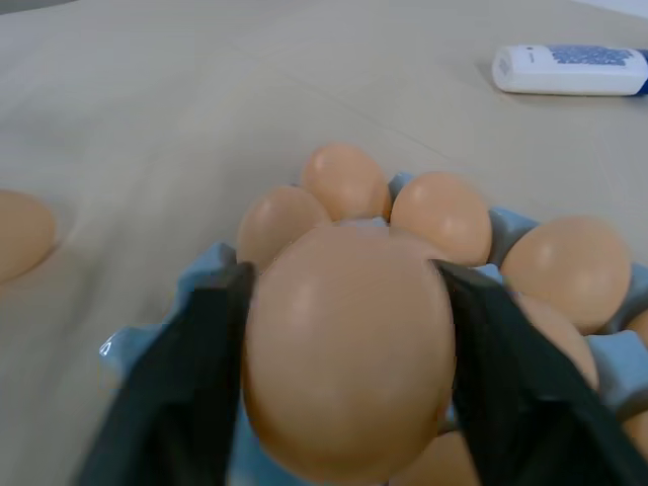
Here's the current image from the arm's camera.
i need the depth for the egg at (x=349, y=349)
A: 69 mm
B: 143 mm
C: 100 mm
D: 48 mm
A: 69 mm
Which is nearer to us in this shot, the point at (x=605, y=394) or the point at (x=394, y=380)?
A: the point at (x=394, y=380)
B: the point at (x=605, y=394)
A: the point at (x=394, y=380)
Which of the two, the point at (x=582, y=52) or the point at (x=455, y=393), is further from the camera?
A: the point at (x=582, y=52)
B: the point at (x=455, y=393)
A: the point at (x=582, y=52)
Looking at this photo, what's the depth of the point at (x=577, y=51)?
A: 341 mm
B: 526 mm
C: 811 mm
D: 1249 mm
A: 341 mm
